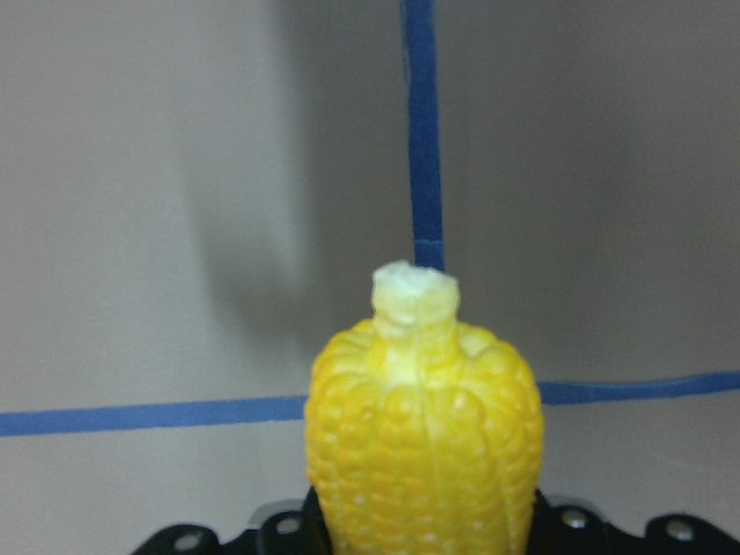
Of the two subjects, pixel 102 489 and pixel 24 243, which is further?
pixel 102 489

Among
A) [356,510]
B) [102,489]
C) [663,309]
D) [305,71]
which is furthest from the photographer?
[102,489]

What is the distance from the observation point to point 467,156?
17.6cm

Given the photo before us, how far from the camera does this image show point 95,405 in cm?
20.2

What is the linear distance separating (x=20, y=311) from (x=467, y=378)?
0.168m

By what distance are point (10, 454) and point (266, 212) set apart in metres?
0.141

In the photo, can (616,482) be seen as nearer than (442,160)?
No

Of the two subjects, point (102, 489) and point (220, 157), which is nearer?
point (220, 157)

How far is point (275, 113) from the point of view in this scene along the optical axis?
0.173m

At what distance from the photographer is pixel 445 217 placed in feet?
0.597

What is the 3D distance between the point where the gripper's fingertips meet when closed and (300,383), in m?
0.059

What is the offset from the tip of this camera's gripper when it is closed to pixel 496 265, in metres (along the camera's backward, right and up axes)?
(-0.026, 0.030, 0.062)

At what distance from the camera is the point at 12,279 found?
189mm

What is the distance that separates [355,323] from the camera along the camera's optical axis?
19.3 cm

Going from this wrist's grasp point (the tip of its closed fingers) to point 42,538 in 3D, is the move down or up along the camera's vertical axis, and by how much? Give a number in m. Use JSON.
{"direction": "down", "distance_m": 0.049}

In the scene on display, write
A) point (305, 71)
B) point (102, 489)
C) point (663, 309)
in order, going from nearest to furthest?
point (305, 71) → point (663, 309) → point (102, 489)

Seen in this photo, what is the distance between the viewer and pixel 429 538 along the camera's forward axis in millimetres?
107

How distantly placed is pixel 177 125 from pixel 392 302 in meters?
0.108

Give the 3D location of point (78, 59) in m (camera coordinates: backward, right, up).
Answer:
(-0.169, -0.093, 0.069)

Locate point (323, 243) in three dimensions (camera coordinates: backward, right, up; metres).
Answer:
(-0.185, -0.017, 0.013)

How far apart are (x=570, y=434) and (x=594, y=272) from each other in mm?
64

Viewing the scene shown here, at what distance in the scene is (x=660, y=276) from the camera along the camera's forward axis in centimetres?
18.7

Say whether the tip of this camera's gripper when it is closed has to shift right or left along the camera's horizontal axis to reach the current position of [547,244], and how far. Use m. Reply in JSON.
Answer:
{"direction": "right", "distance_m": 0.047}

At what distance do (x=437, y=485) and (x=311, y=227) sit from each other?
0.340ft

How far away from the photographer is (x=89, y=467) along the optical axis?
0.209 m

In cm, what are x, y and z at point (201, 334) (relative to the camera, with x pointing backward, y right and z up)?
(-19.4, -6.2, -2.0)

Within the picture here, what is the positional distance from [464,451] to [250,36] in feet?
0.451
